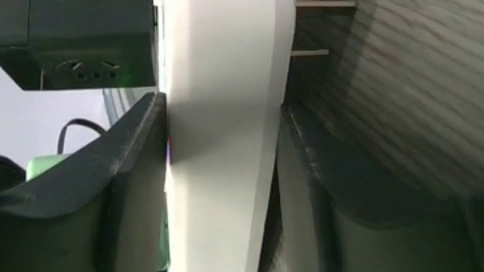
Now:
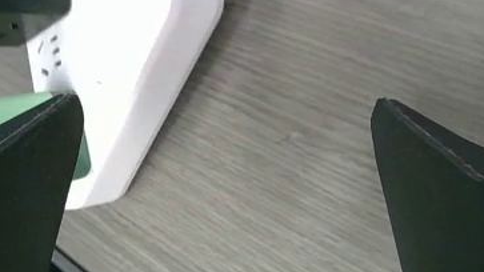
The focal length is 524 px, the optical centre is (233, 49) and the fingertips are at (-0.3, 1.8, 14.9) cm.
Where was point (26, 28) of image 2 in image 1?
[124, 64]
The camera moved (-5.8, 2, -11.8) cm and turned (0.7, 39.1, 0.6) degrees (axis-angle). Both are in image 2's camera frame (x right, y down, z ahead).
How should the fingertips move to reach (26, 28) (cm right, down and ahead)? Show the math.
In image 1: (124, 64)
Lens distortion: small
Without the rotation = (124, 64) rotated by (-0.7, -39.1, -0.6) degrees = (-411, 85)
Shift in x = -411 − 26 = -437 px
Pixels from centre = -411 − 233 = -644 px
Depth = (focal length × move right − pixels from centre × move ahead) / shift = (524 × (-5.8) − (-644) × (-11.8)) / (-437) = (-3039.2 − 7599.2) / (-437) = -10638.4 / (-437) = 24.3 cm
Right of the camera = (x − centre x) × depth / focal length = (26 − 233) × 24.3 / 524 = -9.6 cm
Down from the camera = (y − centre y) × depth / focal length = (28 − 49) × 24.3 / 524 = -1.0 cm
From the fingertips = (right, down, depth) − fingertips = (-9.6, -1.0, 24.3) − (-0.3, 1.8, 14.9) = (-9.3, -2.8, 9.4) cm
Would the fingertips close on that exact spot? no
